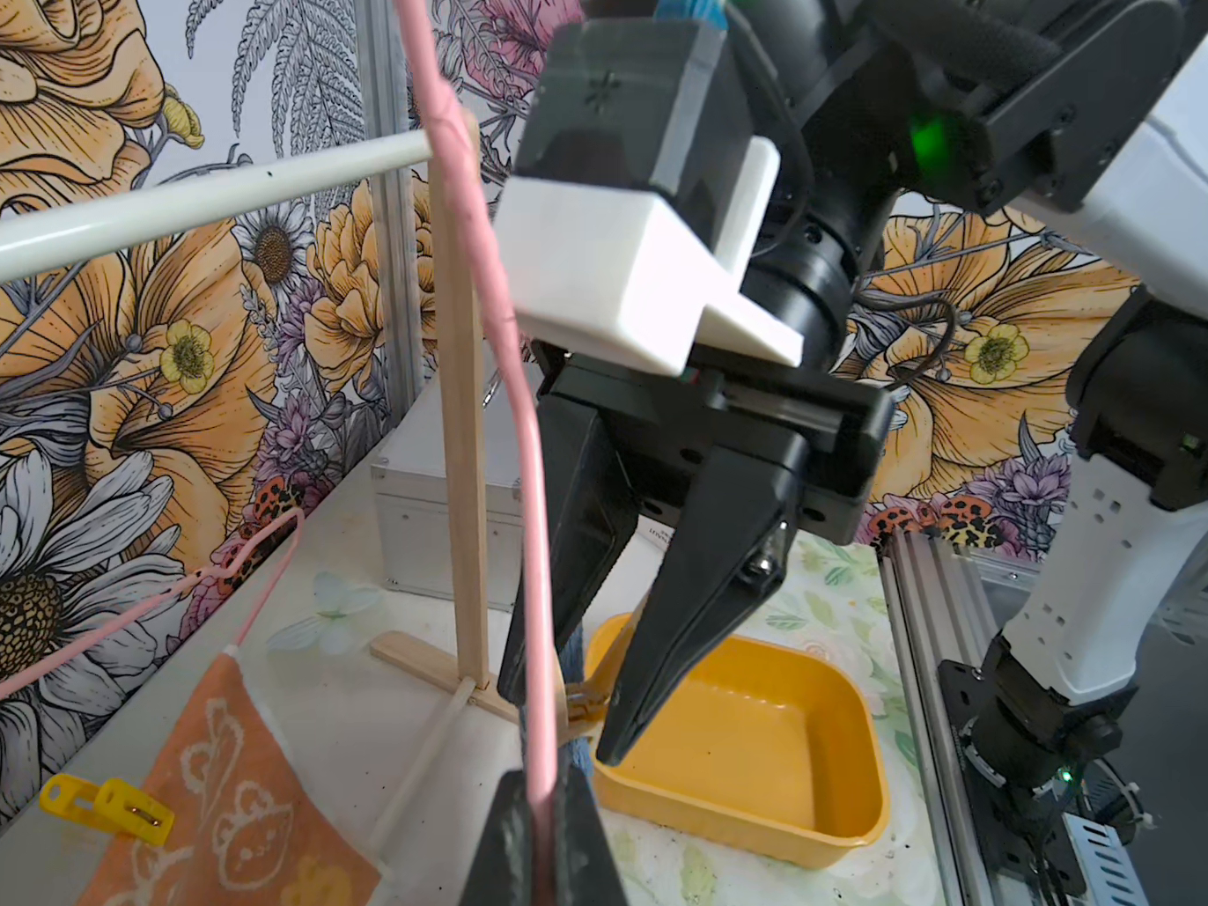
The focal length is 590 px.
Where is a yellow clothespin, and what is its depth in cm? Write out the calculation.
Pixel: (113, 808)
Endpoints: (44, 786), (172, 822)
Apparent size = sqrt((172 - 44)**2 + (822 - 786)**2) = 133 px
Physical size ~ 5.3 cm
Distance = focal length * physical size / apparent size = 590 * 5.3 / 133 = 23.5 cm
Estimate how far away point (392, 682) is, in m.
0.580
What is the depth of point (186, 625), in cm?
61.7
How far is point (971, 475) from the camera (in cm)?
73.6
